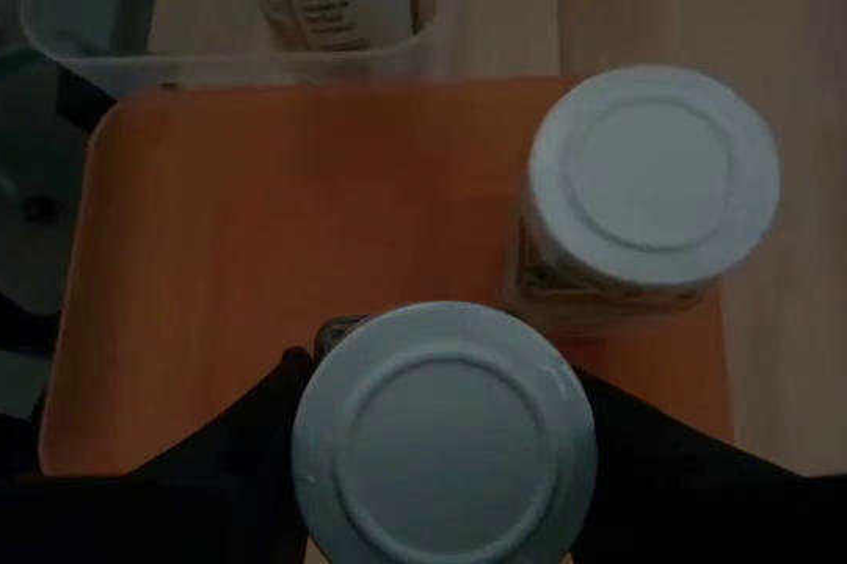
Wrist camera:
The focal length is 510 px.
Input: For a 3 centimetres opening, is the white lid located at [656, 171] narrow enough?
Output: Nope.
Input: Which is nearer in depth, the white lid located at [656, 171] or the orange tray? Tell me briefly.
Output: Looks like the white lid.
